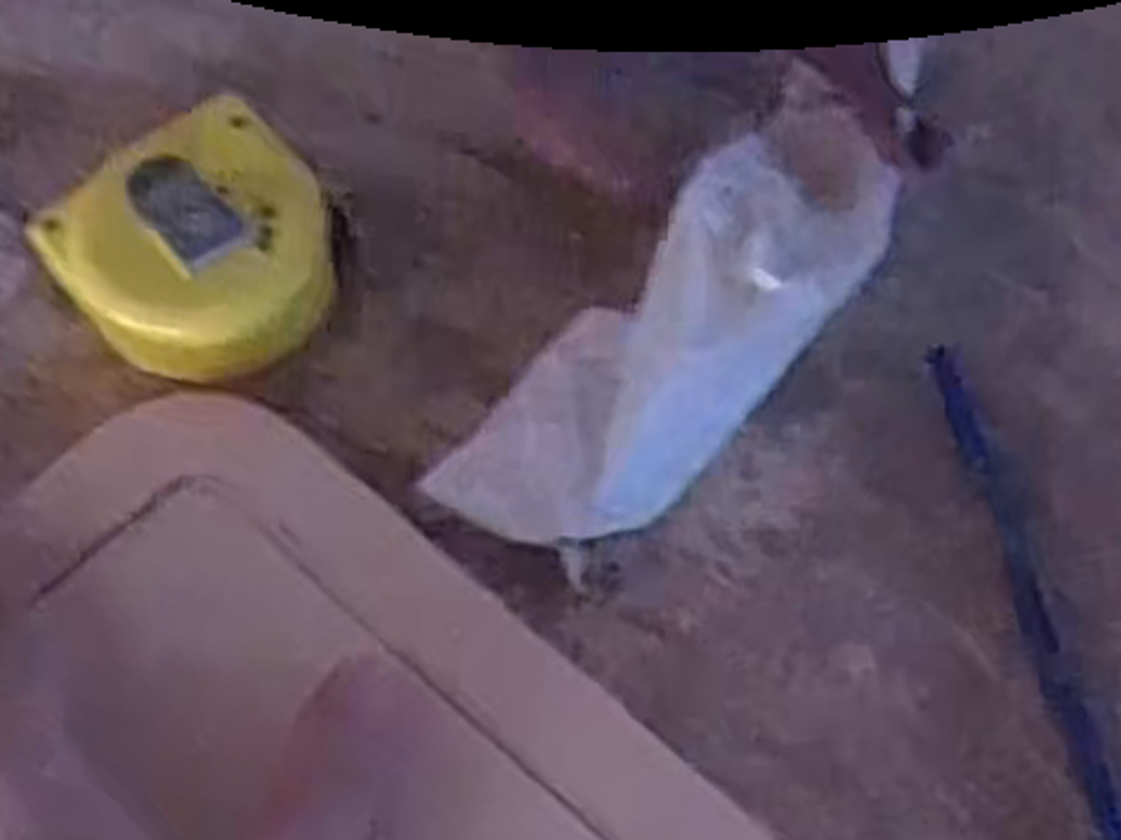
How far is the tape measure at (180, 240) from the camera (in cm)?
42.7
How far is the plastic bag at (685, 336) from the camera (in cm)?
41.2
